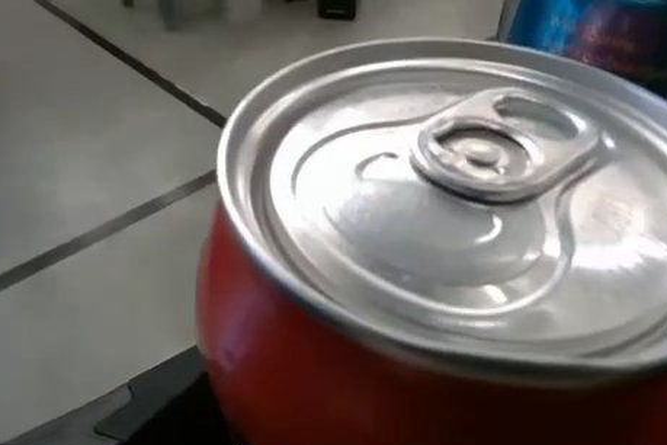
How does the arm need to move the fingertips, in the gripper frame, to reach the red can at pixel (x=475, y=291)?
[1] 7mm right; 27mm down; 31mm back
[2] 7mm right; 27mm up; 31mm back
[2] 7mm right; 27mm up; 31mm back
